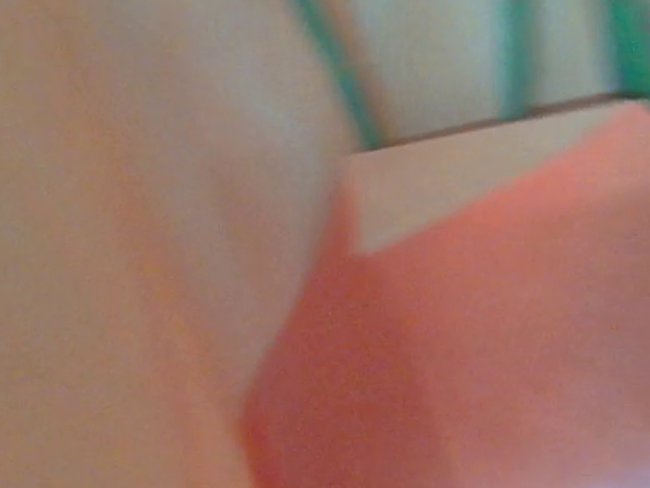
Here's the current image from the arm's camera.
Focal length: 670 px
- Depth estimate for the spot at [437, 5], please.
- Approximately 15.8 cm.
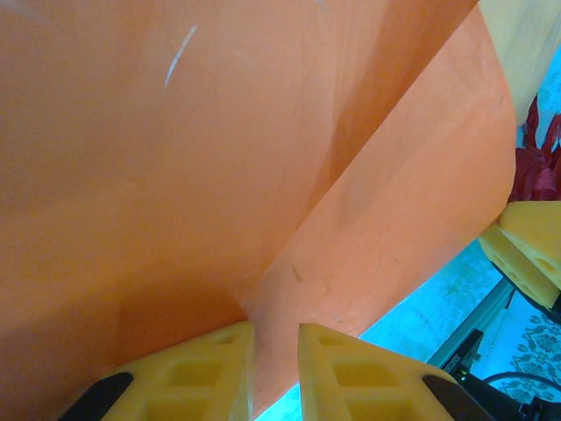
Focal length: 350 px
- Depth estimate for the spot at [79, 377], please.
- Approximately 6.6 cm.
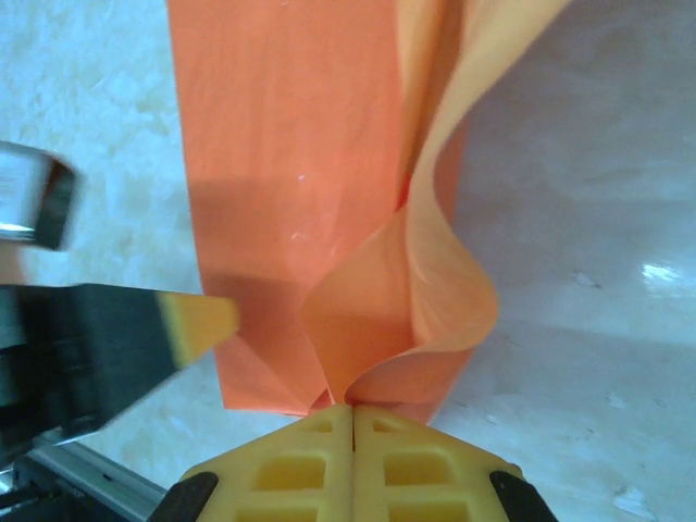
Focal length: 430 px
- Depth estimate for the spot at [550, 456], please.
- Approximately 19.8 cm.
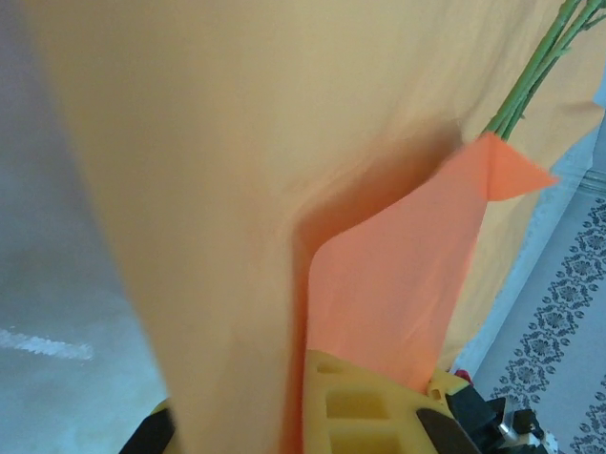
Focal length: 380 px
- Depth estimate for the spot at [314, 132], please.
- Approximately 13.1 cm.
